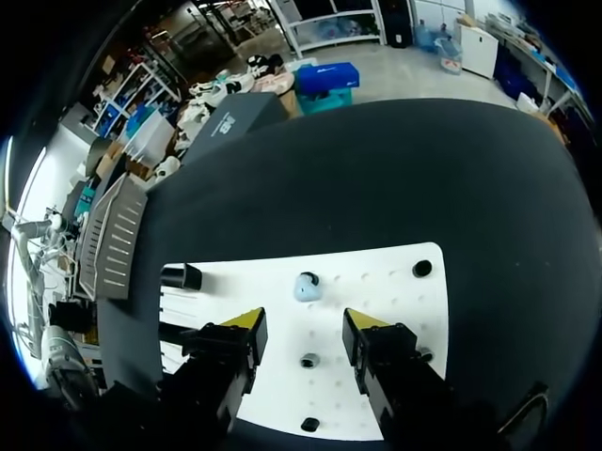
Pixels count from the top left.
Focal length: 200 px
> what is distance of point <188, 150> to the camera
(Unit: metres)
0.500 metres.
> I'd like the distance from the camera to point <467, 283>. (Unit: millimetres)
110 millimetres.
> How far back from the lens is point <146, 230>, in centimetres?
27.5 centimetres.
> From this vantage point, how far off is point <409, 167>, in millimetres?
155 millimetres.
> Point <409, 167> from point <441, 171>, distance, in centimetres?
3.2 centimetres.
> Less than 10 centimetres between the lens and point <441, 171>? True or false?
False.
